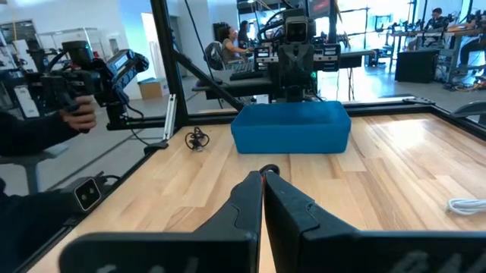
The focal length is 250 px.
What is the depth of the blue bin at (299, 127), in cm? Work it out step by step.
True span ~ 23.7 cm
Edge pixels: (231, 127), (350, 127)
Span in pixels = 350 - 231 = 119 px
Distance from the camera = focal length * true span / span in pixels = 250 * 23.7 / 119 = 49.8 cm
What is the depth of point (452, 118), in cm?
58.4
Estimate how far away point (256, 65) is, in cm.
57.2
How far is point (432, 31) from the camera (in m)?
3.567
